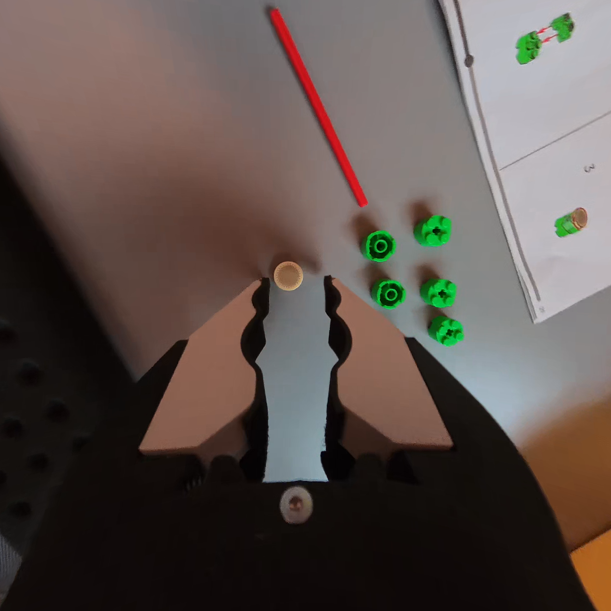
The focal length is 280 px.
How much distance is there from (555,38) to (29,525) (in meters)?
0.371

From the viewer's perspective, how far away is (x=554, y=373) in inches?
7.49

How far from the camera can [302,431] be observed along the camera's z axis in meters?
0.179

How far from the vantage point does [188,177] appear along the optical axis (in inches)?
5.60

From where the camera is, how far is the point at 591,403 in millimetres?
198

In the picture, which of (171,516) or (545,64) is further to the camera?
(545,64)

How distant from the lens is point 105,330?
0.153 metres

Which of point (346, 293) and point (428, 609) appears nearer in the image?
point (428, 609)

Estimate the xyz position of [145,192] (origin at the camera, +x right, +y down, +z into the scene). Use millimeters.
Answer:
(-80, -57, 141)

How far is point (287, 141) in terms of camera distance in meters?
0.144

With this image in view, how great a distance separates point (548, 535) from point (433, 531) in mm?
22

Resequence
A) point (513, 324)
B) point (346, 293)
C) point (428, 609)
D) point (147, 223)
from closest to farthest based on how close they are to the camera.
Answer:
1. point (428, 609)
2. point (346, 293)
3. point (147, 223)
4. point (513, 324)

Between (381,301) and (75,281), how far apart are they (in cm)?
16.4

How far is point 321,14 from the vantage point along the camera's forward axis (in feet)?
0.440

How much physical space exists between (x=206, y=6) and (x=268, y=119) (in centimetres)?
5.2

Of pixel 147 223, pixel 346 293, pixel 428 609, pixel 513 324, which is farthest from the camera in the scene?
pixel 513 324

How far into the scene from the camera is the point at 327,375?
0.568 ft

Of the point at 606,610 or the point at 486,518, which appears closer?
the point at 486,518

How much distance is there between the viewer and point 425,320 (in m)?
0.173

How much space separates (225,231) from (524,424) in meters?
0.231

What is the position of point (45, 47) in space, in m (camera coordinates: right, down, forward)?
(-0.115, -0.114, 0.125)

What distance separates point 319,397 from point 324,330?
0.043 m

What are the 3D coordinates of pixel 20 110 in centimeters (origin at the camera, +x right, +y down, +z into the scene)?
(-13.0, -8.9, 12.8)
